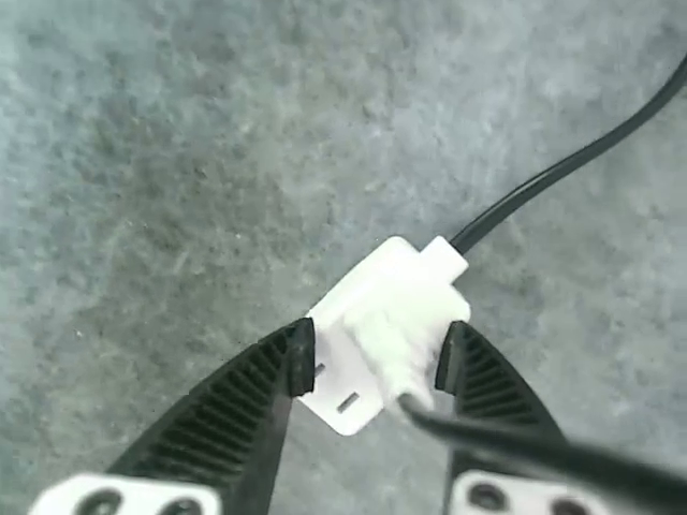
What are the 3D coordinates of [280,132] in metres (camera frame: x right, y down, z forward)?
(-0.019, -0.033, 0.127)

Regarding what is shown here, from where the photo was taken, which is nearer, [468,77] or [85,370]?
[468,77]

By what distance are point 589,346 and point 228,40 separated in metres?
0.129

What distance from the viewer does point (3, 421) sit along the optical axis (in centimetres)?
15.3

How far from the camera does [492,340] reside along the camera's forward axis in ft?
0.463

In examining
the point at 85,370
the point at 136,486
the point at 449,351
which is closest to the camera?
the point at 136,486

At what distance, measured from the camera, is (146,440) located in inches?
3.33

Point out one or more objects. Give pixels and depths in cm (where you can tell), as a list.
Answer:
- white two-prong plug (386, 306): 12.4 cm
- black cord (558, 177)

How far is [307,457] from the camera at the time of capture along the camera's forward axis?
15.3cm

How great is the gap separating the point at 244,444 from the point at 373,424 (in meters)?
0.070

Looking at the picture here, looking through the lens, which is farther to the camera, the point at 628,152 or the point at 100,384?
the point at 100,384

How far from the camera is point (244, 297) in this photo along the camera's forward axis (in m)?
0.139

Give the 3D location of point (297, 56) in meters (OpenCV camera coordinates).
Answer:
(-0.014, -0.051, 0.122)

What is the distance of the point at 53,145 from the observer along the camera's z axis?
12.9 cm

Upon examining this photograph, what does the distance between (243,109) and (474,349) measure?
83 millimetres

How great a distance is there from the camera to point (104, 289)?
5.50 inches

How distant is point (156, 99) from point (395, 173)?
6.5 cm

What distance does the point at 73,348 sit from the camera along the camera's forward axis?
0.476 ft
